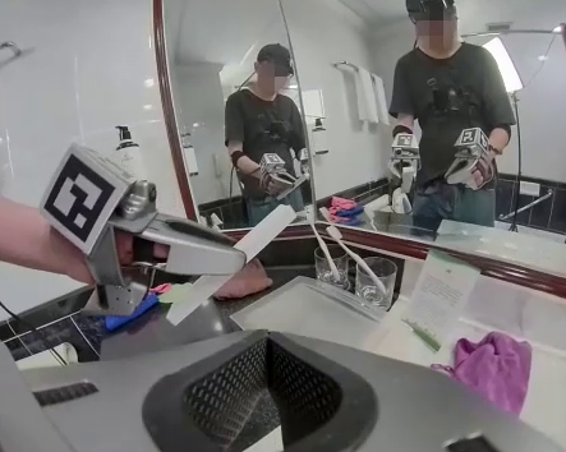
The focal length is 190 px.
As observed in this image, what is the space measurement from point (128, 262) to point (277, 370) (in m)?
0.145

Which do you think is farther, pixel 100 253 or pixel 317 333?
pixel 317 333

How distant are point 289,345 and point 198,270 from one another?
114mm

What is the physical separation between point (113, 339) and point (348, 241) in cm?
61.9

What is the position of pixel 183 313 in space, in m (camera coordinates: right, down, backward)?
(-0.115, 0.102, -0.194)

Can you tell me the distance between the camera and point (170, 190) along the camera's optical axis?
516mm

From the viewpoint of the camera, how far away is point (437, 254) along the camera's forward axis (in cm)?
27.1

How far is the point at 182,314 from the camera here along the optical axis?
19.3 centimetres

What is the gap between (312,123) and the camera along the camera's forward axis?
832 mm

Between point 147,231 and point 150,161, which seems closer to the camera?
point 147,231

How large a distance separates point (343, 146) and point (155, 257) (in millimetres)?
1124

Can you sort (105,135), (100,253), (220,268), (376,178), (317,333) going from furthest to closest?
(376,178) > (105,135) > (317,333) > (220,268) > (100,253)

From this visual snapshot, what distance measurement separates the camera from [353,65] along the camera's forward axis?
94.8cm

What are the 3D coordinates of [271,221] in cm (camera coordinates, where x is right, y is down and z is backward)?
(-1.3, -0.5, -21.1)

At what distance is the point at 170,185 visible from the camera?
0.515m

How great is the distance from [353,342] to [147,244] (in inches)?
11.69

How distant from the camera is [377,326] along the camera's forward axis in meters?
0.274

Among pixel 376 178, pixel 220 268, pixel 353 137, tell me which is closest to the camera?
pixel 220 268

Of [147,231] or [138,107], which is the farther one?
[138,107]

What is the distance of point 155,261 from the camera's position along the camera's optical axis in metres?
0.148

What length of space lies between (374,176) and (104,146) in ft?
5.009

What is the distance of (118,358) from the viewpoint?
27.1 cm

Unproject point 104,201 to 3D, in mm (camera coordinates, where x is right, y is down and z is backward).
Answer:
(-131, -20, -108)
